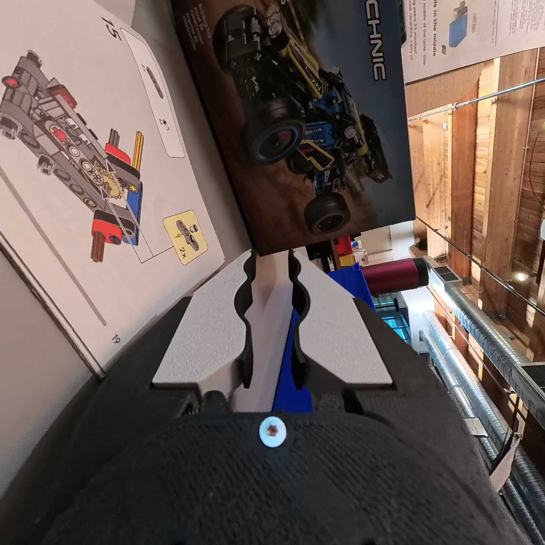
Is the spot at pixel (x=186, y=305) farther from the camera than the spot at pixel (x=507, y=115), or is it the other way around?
the spot at pixel (x=507, y=115)
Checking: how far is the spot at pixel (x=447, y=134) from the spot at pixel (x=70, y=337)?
about 669.3 cm
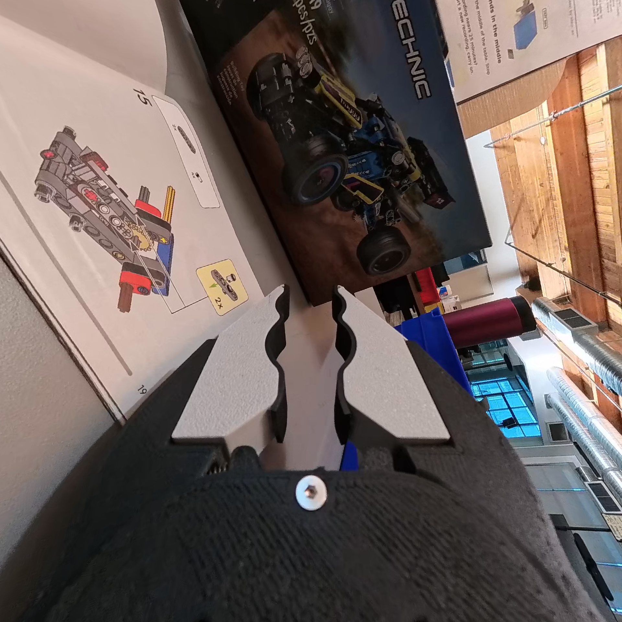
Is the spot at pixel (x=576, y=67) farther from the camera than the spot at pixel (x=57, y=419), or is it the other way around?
the spot at pixel (x=576, y=67)
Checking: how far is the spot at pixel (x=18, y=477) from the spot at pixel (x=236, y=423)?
about 5.1 cm
